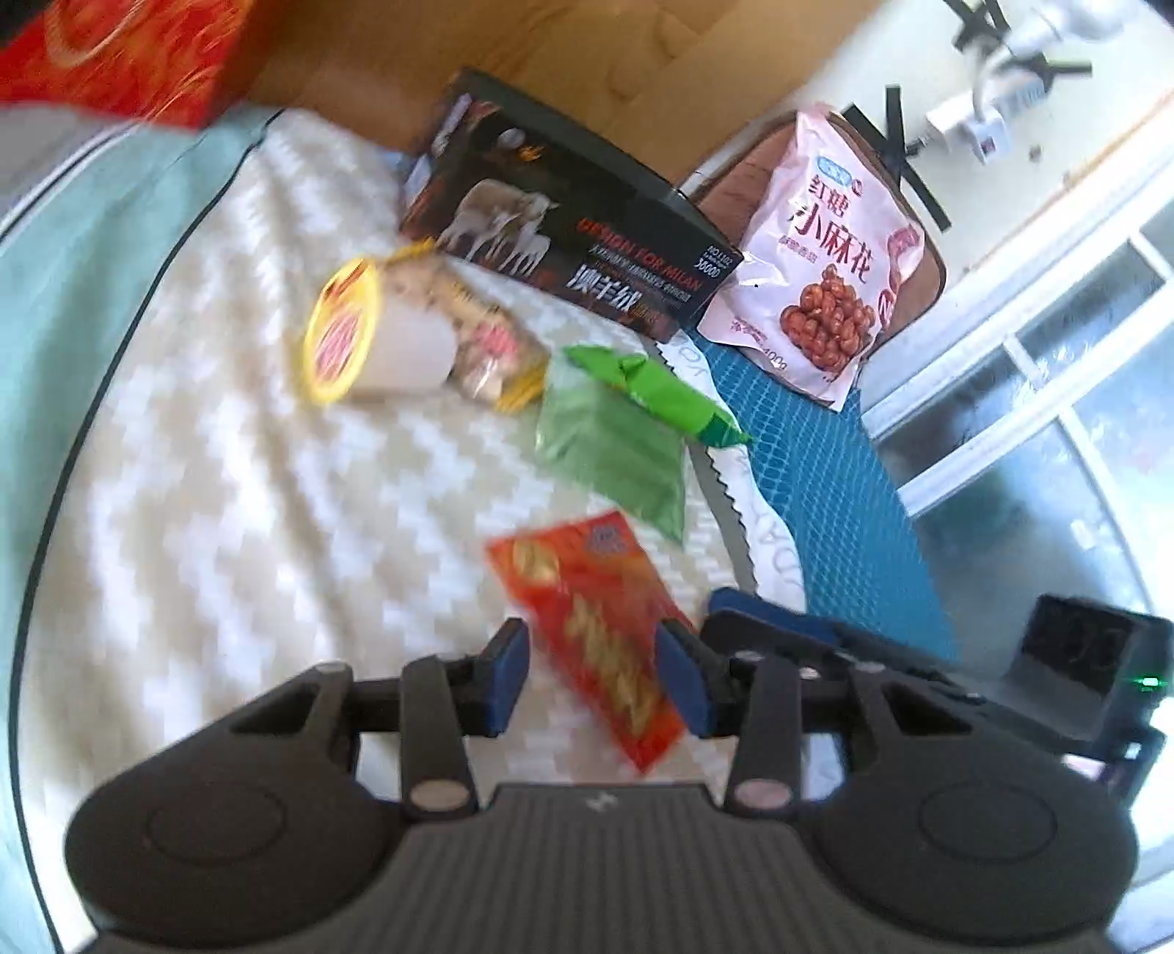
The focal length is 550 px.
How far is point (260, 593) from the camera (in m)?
0.119
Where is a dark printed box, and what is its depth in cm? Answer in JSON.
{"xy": [580, 235], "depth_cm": 27.6}
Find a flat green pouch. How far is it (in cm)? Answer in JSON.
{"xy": [613, 448], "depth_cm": 22.1}
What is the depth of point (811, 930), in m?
0.036
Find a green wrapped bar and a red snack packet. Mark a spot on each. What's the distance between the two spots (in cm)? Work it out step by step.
Green wrapped bar: pixel (661, 393), depth ≈ 23.0 cm
Red snack packet: pixel (599, 643), depth ≈ 18.0 cm
Offset in the image plane ≈ 9.8 cm
Depth offset = 23.0 - 18.0 = 5.0 cm
Distance = sqrt(offset in the image plane^2 + depth offset^2) = sqrt(9.8^2 + 5.0^2) = 11.0 cm
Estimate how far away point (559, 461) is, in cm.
21.7
